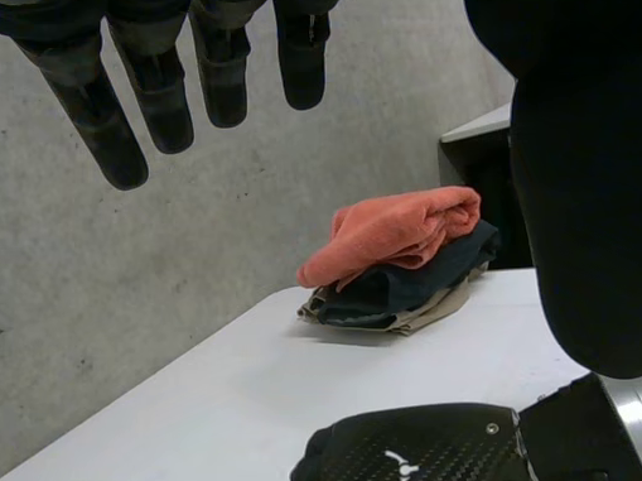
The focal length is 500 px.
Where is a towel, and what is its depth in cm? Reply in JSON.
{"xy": [399, 230], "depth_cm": 58.2}
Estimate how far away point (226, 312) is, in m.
0.940
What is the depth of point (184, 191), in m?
0.876
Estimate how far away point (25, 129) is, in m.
0.670
